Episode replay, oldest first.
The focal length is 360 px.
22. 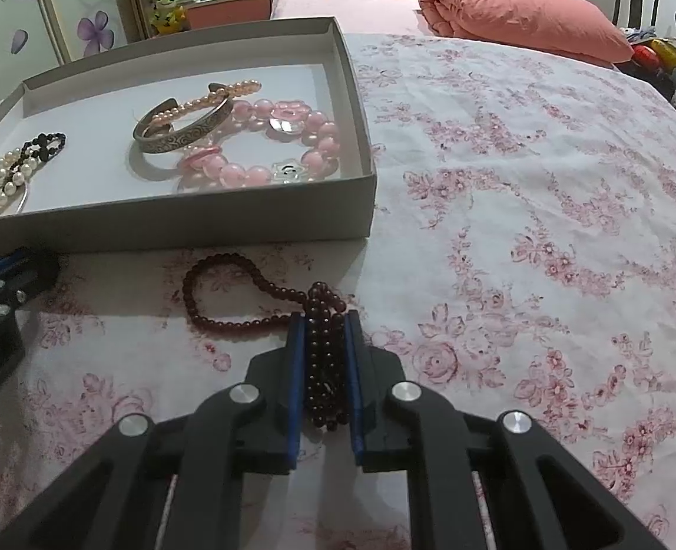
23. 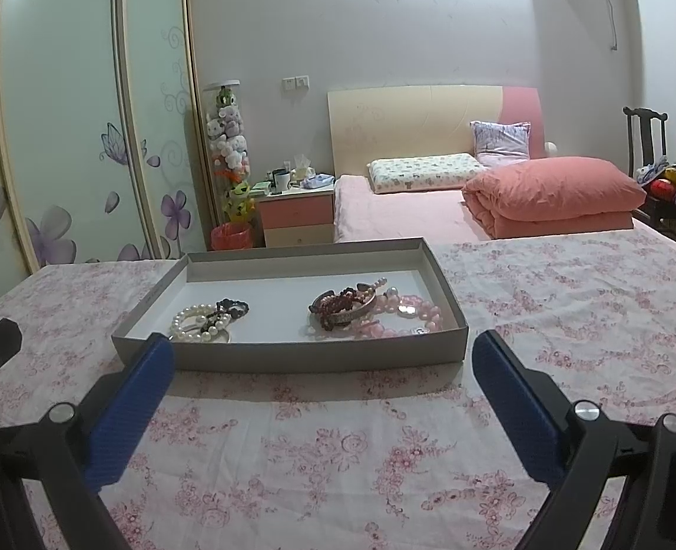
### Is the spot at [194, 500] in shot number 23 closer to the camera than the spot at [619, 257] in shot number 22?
no

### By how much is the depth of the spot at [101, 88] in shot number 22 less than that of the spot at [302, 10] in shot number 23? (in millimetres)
1624 millimetres

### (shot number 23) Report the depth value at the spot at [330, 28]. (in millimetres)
1920 millimetres

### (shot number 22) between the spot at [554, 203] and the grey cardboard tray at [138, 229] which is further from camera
the spot at [554, 203]

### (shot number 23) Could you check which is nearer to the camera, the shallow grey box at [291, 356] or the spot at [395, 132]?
the shallow grey box at [291, 356]

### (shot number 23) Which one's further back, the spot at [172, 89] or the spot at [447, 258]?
the spot at [172, 89]

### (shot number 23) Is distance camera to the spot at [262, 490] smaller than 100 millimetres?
no

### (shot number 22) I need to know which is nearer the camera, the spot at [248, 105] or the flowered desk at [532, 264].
the flowered desk at [532, 264]

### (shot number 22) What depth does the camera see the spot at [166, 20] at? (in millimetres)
1462 millimetres

